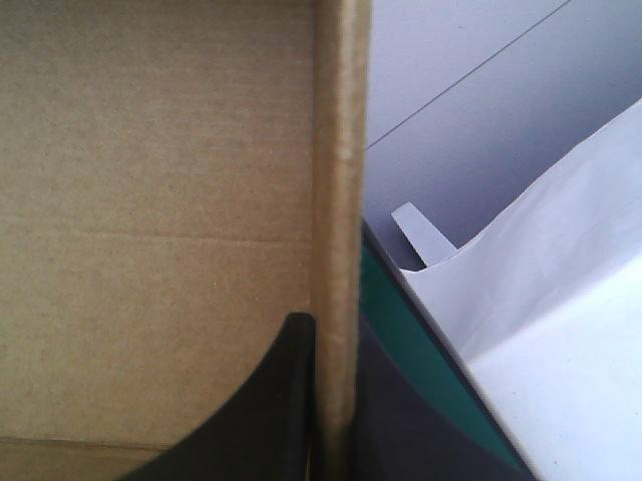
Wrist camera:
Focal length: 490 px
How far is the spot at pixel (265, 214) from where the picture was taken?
Approx. 16.4 centimeters.
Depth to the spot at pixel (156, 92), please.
Approx. 15.8 centimeters.
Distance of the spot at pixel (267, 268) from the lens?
Approx. 16.8 centimeters.
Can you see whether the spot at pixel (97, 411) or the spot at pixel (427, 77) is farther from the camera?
The spot at pixel (427, 77).
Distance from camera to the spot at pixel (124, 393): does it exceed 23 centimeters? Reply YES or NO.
NO.
